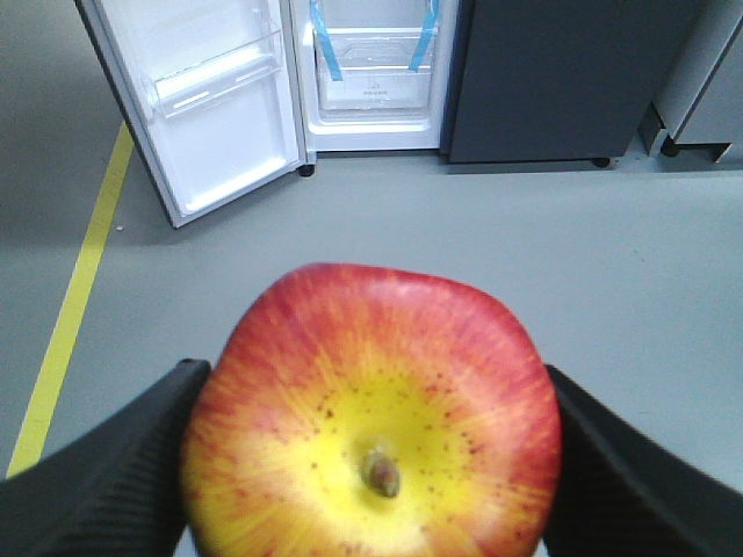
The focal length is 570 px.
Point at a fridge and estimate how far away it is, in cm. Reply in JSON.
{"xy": [233, 89], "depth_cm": 121.6}
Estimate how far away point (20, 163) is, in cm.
159.7
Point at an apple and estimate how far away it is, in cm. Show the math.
Pixel: (375, 417)
Endpoints: (193, 410), (557, 410)
Size in the image = 557 − 193 = 364 px
Real size ≈ 6.6 cm
Depth = focal length × real size ÷ size in the image = 570 × 6.6 ÷ 364 = 10.3 cm
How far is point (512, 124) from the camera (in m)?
1.45
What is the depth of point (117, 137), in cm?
165.9
